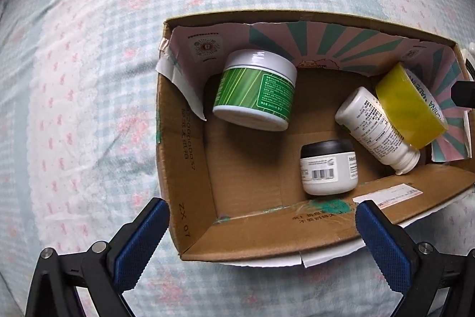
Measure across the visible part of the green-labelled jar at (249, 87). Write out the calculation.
True size: about 5.8 cm
Opposite edges: (220, 81), (293, 97)
Size in the image = sqrt((293 - 220)^2 + (97 - 81)^2) = 75 px
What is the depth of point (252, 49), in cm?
15.9
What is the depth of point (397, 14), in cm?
22.9
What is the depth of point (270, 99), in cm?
15.3
